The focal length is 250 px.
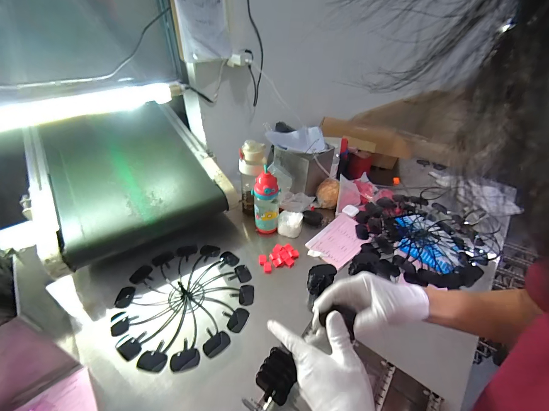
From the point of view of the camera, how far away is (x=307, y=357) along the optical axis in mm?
318

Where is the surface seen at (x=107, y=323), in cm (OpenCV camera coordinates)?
(-39.8, 28.1, 59.2)

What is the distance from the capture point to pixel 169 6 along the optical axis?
2.101 ft

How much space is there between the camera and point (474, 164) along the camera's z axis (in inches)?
44.33

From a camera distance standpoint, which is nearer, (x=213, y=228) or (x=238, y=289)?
(x=238, y=289)

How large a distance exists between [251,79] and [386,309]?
82.6 centimetres

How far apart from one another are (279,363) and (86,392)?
0.376m

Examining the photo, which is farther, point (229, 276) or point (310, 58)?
point (310, 58)

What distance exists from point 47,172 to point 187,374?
0.650 meters

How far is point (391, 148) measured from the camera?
1.047 m

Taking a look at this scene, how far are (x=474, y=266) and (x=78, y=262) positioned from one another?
102.6 centimetres

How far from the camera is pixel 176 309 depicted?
603mm

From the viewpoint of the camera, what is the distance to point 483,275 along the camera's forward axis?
0.675 meters

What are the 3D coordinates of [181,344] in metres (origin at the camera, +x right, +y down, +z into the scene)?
(-0.201, 0.300, 0.537)

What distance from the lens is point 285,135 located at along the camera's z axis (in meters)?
0.857

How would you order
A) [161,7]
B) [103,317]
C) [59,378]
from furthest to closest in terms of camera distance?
[161,7] → [103,317] → [59,378]

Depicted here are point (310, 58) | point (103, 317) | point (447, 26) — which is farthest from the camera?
point (447, 26)

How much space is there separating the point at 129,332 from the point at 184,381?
179mm

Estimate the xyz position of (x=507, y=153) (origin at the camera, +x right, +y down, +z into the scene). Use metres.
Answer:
(1.035, -0.233, 1.102)

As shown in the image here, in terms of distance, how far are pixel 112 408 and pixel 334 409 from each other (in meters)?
0.594

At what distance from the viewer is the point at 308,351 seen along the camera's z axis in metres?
0.321

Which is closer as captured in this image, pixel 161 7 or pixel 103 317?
pixel 103 317

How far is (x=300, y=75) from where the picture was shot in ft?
2.925
